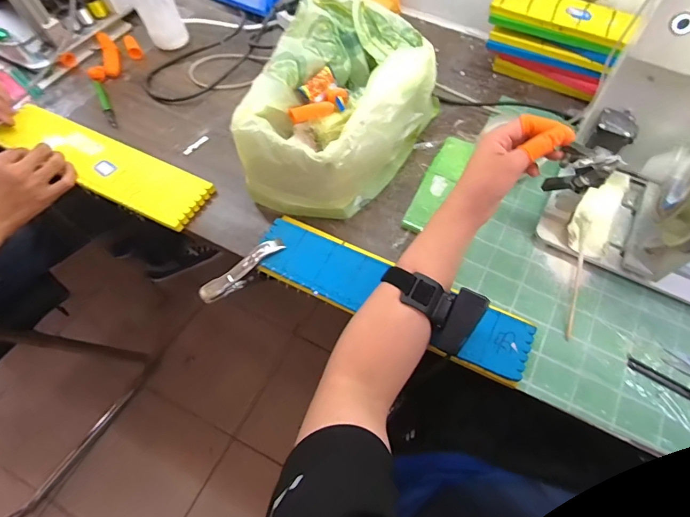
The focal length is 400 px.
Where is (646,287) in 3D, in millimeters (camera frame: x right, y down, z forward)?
(385, 37, 470)

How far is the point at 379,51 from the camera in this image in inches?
22.74

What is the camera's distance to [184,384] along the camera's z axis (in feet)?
3.69

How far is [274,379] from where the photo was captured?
1.16 meters

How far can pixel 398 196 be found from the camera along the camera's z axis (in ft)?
1.87

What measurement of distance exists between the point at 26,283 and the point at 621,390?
3.050ft

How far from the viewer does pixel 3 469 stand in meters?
1.07

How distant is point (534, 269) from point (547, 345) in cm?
10.0

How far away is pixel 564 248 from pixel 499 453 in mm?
287

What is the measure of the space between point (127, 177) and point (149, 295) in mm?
875

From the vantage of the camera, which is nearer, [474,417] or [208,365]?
[474,417]

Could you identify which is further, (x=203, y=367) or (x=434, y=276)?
(x=203, y=367)

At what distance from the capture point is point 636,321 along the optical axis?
1.502ft

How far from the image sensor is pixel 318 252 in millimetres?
509

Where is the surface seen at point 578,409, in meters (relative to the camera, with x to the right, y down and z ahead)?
(0.260, 0.167, 0.417)

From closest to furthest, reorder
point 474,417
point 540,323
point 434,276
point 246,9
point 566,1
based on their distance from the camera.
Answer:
point 434,276, point 540,323, point 474,417, point 566,1, point 246,9

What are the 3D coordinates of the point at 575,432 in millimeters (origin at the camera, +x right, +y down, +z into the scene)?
(287, 217, 467)

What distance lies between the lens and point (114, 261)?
130.7 cm

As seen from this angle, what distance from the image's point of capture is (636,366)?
429 mm

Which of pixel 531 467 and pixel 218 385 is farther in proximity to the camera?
pixel 218 385

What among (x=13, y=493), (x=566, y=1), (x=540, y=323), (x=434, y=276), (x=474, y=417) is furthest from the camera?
(x=13, y=493)

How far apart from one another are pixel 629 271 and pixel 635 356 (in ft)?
0.34

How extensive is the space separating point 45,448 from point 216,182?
38.54 inches
